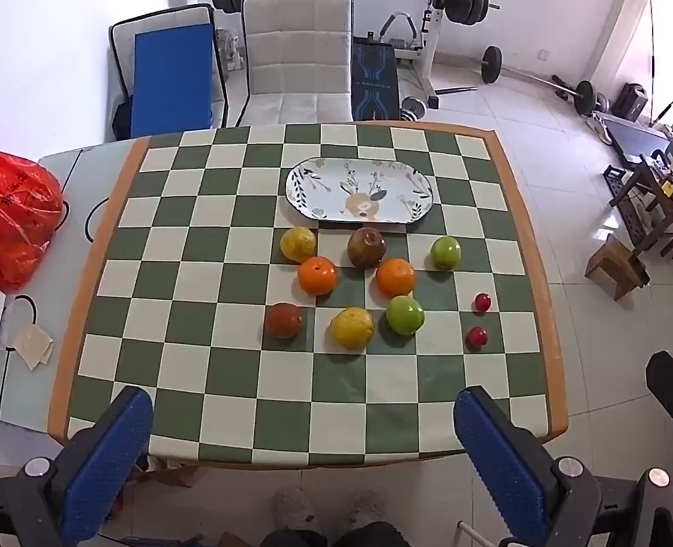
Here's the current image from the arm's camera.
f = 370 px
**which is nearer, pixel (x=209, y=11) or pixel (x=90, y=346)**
The closer one is pixel (x=90, y=346).

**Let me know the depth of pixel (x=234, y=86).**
That's 2063 millimetres.

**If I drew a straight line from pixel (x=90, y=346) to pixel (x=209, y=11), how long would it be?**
Close to 1171 millimetres.

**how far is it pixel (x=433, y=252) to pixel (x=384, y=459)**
approx 345 millimetres

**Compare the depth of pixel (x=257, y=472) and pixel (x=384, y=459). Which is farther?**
Pixel (x=257, y=472), by depth.

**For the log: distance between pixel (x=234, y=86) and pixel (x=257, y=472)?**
My estimate is 2141 millimetres.

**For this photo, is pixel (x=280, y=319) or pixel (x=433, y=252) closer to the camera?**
That's pixel (x=280, y=319).

